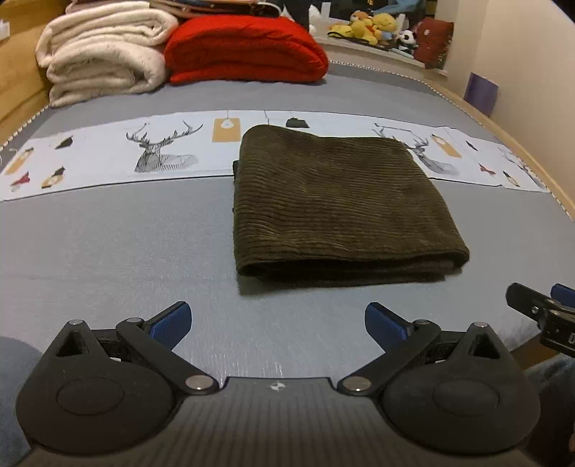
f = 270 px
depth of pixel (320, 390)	6 cm
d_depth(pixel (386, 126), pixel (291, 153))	24 cm
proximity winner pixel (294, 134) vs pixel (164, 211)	pixel (164, 211)
